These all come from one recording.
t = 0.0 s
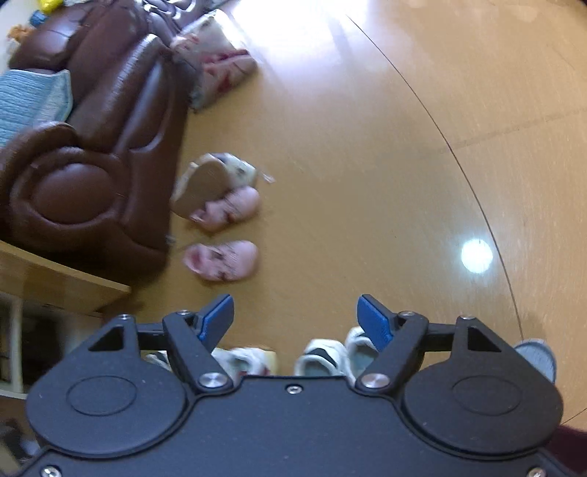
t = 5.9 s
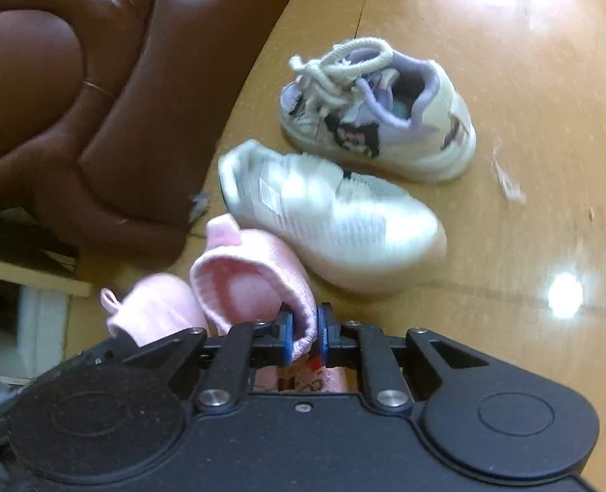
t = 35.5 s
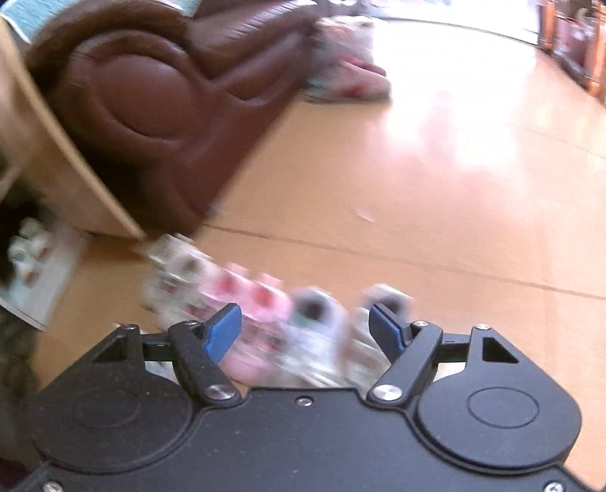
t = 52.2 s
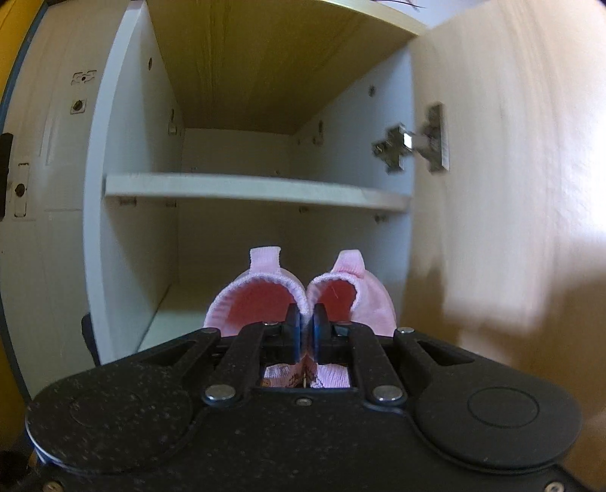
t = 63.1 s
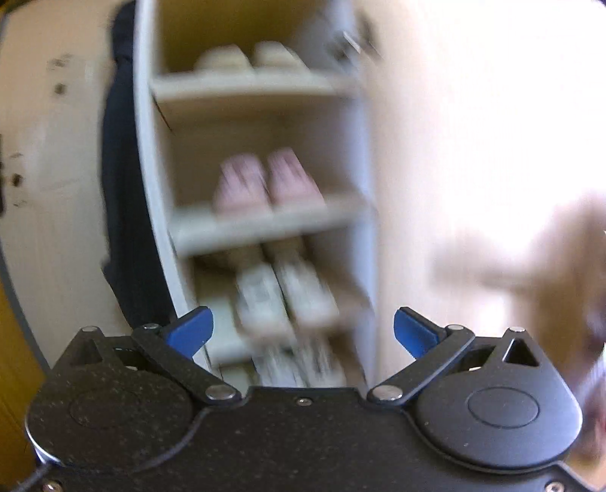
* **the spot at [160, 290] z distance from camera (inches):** 23.6
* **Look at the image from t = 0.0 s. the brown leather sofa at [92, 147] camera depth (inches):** 17.2
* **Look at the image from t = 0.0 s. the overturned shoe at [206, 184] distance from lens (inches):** 18.7
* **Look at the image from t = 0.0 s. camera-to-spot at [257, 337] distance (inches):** 17.4
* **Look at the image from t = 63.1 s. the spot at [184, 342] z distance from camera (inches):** 3.8
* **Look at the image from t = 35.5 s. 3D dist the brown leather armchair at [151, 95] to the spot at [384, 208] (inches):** 16.5
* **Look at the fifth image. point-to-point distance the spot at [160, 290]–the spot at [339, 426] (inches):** 26.0
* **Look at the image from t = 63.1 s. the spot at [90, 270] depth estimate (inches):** 33.3
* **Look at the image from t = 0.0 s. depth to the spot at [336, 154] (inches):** 19.4
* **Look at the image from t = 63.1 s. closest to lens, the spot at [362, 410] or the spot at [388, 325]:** spot at [362, 410]
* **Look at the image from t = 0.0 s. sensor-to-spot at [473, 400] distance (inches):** 1.7
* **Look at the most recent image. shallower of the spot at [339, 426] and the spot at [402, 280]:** spot at [339, 426]
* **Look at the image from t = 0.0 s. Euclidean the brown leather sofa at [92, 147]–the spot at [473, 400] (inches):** 25.9
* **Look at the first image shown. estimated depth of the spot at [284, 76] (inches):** 25.7
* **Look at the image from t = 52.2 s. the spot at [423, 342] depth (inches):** 3.2
